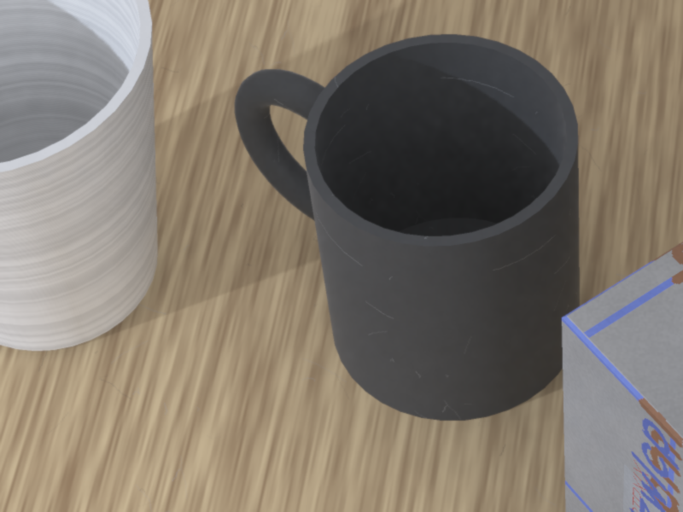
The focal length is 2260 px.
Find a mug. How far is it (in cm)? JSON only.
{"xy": [434, 175], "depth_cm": 63.8}
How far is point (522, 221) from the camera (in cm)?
55.6
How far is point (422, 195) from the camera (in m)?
0.644
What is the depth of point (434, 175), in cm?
63.8
